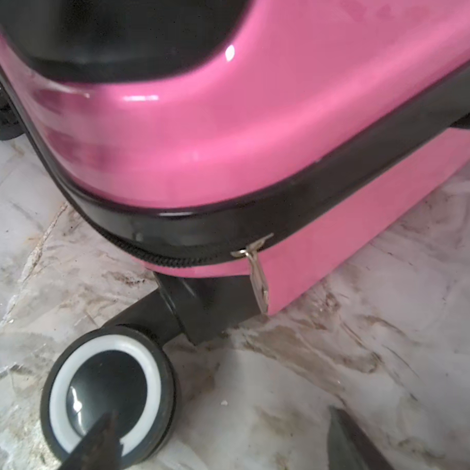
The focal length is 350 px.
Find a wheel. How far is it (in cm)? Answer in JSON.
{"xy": [111, 372], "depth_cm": 14.5}
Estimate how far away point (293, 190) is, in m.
0.09
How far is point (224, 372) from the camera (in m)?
0.19
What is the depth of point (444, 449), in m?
0.16
